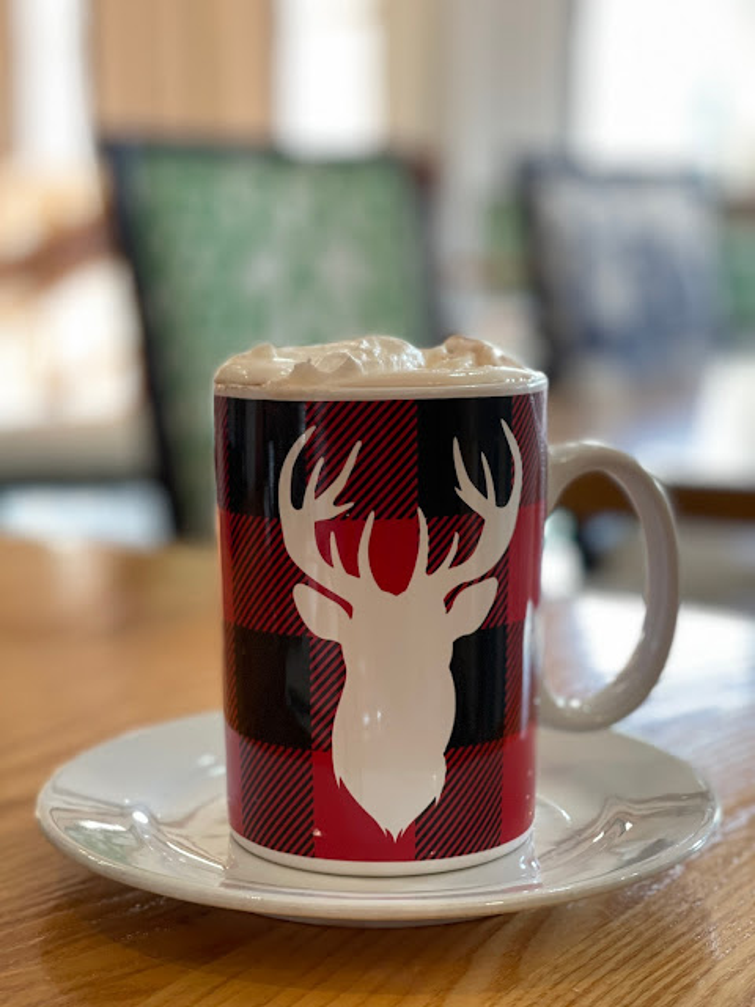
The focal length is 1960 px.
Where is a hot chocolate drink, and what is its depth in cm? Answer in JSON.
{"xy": [376, 370], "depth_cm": 46.8}
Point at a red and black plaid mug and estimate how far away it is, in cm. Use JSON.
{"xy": [400, 620], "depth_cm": 47.1}
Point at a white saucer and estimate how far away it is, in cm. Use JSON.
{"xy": [197, 855], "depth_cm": 48.5}
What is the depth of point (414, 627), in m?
0.471
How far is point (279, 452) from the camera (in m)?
0.468
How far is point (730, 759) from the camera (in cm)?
57.7
